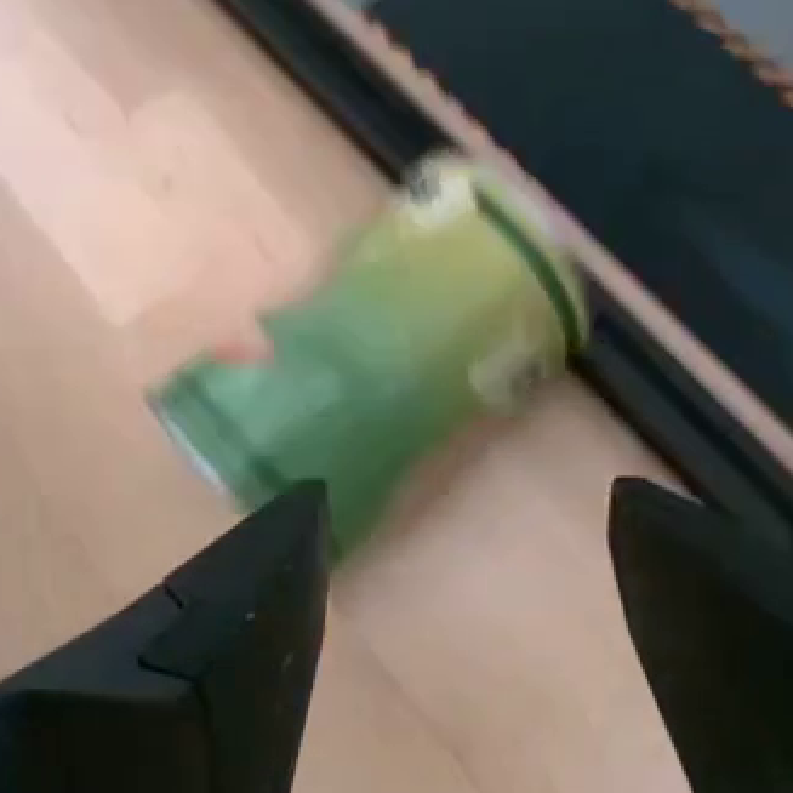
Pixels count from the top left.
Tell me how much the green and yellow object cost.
I can't tell its price from the photo.
How far should you strafe to line up with the green can at 374,352 in inches?
0.7 inches to the left.
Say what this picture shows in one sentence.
A blurry green and yellow cylindrical object, which looks like a can, lies on a light wooden surface in front of two dark gripper fingers.
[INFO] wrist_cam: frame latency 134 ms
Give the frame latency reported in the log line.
134 ms
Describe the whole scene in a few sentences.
A green and yellow can-like cylinder lies on its side on a pale wooden surface, blurred as if by motion. Two black gripper fingers reach in from the bottom of the view. A black strip runs diagonally past the cylinder's far end, with a dark panel beyond it.
